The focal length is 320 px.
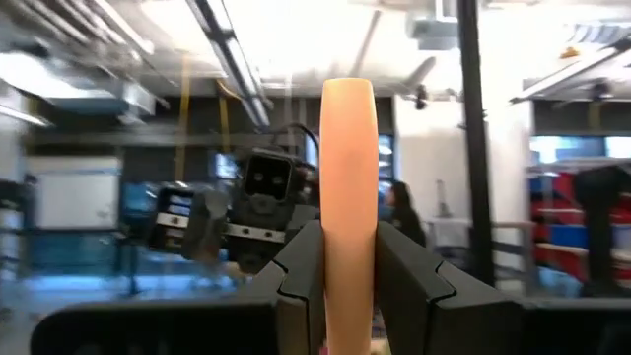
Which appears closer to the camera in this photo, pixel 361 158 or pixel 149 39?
pixel 361 158

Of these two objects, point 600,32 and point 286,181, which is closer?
point 286,181

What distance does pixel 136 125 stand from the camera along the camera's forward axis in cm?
441.7

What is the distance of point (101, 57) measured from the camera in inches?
125.67

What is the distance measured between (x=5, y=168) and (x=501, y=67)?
5736mm

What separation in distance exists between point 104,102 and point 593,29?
509.3 centimetres

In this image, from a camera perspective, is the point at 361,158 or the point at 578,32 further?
the point at 578,32

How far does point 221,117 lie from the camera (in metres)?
4.523

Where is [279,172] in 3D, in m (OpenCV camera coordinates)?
(-0.037, -0.008, 0.304)

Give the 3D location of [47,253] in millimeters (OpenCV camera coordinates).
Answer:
(-3536, 957, 4121)

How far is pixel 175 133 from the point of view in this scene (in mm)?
4451

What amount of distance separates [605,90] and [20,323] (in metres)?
7.205

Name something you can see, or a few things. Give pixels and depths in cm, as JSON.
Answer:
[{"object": "orange-handled fork", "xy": [349, 197], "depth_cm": 9.3}]

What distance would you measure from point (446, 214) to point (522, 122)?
1.538 m

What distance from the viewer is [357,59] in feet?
12.511

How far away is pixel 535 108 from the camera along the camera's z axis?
15.113 ft

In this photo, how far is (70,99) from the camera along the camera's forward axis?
3.953 m

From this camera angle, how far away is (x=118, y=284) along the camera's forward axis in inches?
160.42
